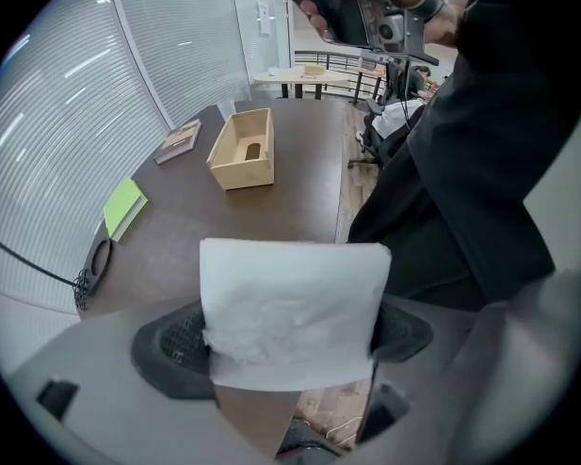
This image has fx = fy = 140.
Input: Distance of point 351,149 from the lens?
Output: 145.9 cm.
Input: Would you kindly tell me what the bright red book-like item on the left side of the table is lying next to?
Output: The book-like item on the left is actually green rather than red, and it lies near a black, rounded object at the table's edge.
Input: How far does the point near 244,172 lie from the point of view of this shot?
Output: 25.4 cm.
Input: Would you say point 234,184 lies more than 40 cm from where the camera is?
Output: No.
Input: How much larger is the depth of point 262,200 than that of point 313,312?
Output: 20.2 cm.
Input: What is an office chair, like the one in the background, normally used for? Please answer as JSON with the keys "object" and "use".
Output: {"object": "office chair", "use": "sitting on, usually while working at a desk"}
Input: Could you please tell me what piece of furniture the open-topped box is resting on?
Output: The open-topped box is resting on the dark table.
